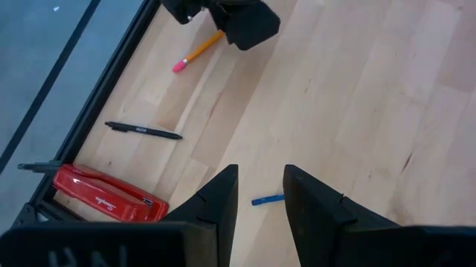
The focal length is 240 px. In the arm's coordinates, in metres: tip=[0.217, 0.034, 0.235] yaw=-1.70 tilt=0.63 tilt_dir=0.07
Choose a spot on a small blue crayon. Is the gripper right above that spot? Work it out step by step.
Small blue crayon: at (268, 199)
Where the gripper would land: (273, 194)
Gap right in the picture ≈ -0.007 m
Gap up in the picture ≈ -0.008 m
Picture right, in the arm's axes = (cos(yaw), sin(yaw)) = (cos(-1.70), sin(-1.70)) = (-0.129, -0.992)
Picture up, in the arm's axes = (-sin(yaw), cos(yaw)) = (0.992, -0.129)
Move = gap right * picture right + gap up * picture up = -0.007 * (-0.129, -0.992) + (-0.008) * (0.992, -0.129) = (-0.007, 0.008) m
Target = tip + move = (0.217, 0.034) + (-0.007, 0.008) = (0.210, 0.042) m
Distance to move = sqrt((-0.007)^2 + 0.008^2) = 0.011 m
Lined up (within 0.02 m)? 0.011 < 0.02, so yes
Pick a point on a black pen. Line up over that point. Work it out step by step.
Black pen: at (143, 131)
Where the gripper would land: (273, 194)
Gap right in the picture ≈ -0.211 m
Gap up in the picture ≈ 0.104 m
Picture right, in the arm's axes = (cos(yaw), sin(yaw)) = (cos(-1.70), sin(-1.70)) = (-0.129, -0.992)
Picture up, in the arm's axes = (-sin(yaw), cos(yaw)) = (0.992, -0.129)
Move = gap right * picture right + gap up * picture up = -0.211 * (-0.129, -0.992) + 0.104 * (0.992, -0.129) = (0.130, 0.196) m
Target = tip + move = (0.217, 0.034) + (0.130, 0.196) = (0.347, 0.230) m
Distance to move = sqrt(0.130^2 + 0.196^2) = 0.235 m
Lined up already (within 0.02 m)? 0.235 >= 0.02, so no
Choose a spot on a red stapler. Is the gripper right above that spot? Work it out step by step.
Red stapler: at (104, 194)
Where the gripper would land: (273, 194)
Gap right in the picture ≈ -0.232 m
Gap up in the picture ≈ -0.001 m
Picture right, in the arm's axes = (cos(yaw), sin(yaw)) = (cos(-1.70), sin(-1.70)) = (-0.129, -0.992)
Picture up, in the arm's axes = (-sin(yaw), cos(yaw)) = (0.992, -0.129)
Move = gap right * picture right + gap up * picture up = -0.232 * (-0.129, -0.992) + (-0.001) * (0.992, -0.129) = (0.029, 0.230) m
Target = tip + move = (0.217, 0.034) + (0.029, 0.230) = (0.246, 0.264) m
Distance to move = sqrt(0.029^2 + 0.230^2) = 0.232 m
Lined up (within 0.02 m)? 0.232 >= 0.02, so no
